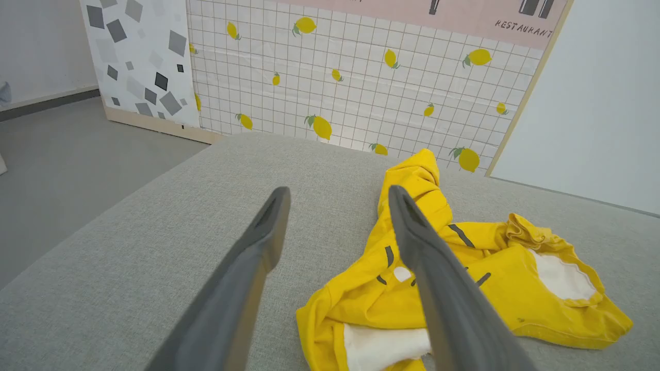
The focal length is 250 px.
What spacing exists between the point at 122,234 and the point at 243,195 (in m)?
0.133

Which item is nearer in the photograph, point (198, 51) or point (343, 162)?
point (343, 162)

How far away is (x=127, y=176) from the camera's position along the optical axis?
90.0 centimetres

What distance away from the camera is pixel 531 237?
26.0 centimetres

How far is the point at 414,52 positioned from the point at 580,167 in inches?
34.71

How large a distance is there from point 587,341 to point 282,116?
1004 millimetres

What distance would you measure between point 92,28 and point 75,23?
45.7 cm

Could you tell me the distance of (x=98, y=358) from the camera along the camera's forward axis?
169 millimetres

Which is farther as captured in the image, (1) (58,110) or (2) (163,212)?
(1) (58,110)

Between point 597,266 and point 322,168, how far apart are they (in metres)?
0.376

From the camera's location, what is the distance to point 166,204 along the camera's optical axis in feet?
0.994

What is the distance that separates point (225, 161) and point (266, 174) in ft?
0.279

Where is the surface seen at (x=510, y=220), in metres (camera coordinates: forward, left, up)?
(0.278, -0.201, -0.049)

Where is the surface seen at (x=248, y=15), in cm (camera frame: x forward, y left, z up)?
(86.4, 28.8, 56.5)

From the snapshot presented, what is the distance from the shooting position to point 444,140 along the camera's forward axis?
3.080 ft

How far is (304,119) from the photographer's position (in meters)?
1.012

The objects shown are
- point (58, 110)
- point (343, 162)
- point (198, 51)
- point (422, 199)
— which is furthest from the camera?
point (58, 110)

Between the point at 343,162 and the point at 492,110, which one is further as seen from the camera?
the point at 492,110

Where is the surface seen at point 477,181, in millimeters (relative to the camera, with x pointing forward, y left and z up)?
(454, -267, -9)

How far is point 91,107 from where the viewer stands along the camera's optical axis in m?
1.353

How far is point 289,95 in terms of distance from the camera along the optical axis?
0.976 metres

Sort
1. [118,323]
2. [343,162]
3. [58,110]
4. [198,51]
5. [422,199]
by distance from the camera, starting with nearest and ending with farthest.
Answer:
[118,323] → [422,199] → [343,162] → [198,51] → [58,110]

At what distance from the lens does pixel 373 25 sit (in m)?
0.808
